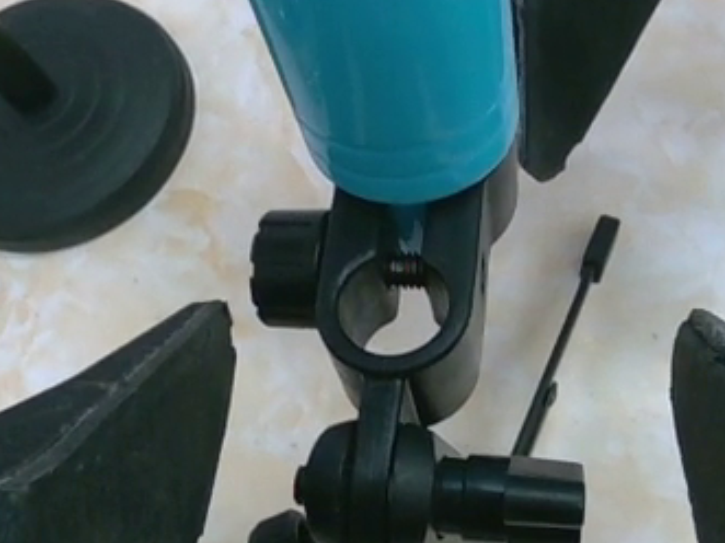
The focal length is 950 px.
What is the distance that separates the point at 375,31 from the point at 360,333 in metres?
0.04

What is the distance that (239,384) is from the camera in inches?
12.96

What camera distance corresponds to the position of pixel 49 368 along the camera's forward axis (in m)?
0.34

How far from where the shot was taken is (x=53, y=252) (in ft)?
1.18

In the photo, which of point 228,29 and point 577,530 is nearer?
point 577,530

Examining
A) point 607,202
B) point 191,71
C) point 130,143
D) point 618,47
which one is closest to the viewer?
point 618,47

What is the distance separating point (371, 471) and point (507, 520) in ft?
0.06

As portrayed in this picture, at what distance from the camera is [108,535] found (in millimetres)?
104

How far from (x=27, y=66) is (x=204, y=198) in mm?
78

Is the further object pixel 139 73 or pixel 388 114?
pixel 139 73

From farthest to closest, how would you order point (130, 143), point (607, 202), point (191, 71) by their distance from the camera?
point (191, 71)
point (130, 143)
point (607, 202)

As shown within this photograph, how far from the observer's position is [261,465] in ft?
1.04

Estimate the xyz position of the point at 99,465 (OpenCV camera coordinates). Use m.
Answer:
(-0.027, 0.020, 0.101)

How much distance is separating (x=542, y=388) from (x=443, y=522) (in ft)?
0.63

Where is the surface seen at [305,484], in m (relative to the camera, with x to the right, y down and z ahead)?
(-0.007, 0.026, 0.121)

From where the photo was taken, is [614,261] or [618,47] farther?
[614,261]

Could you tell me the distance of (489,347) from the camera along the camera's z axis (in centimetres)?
31.8

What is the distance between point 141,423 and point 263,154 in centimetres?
25.6

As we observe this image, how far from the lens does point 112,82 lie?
0.36 m

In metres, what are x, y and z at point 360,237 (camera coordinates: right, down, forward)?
(0.000, -0.005, 0.128)

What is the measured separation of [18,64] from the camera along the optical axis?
34.2 centimetres

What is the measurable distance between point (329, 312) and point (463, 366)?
20 millimetres

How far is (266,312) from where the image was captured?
138mm
